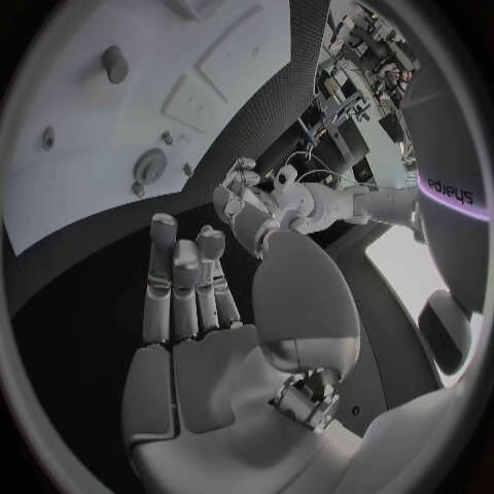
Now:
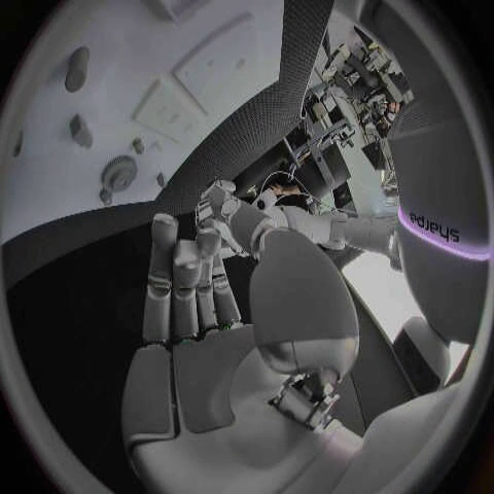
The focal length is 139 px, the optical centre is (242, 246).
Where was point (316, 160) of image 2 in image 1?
[333, 136]
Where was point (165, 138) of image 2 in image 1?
[191, 129]
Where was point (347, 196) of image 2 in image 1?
[367, 172]
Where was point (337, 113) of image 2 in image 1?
[349, 87]
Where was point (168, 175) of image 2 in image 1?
[194, 164]
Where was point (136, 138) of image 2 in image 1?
[165, 131]
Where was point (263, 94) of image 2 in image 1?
[277, 77]
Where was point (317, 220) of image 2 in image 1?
[339, 196]
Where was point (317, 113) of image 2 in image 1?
[329, 89]
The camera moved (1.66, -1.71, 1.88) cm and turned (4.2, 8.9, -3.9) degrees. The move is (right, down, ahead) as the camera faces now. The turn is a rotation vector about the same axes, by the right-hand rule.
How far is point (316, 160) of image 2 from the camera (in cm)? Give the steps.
In image 1: (333, 136)
Lens distortion: too large to triangulate
Depth ≈ 103.6 cm
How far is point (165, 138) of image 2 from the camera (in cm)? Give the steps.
In image 1: (191, 129)
Lens distortion: too large to triangulate
Depth ≈ 18.4 cm
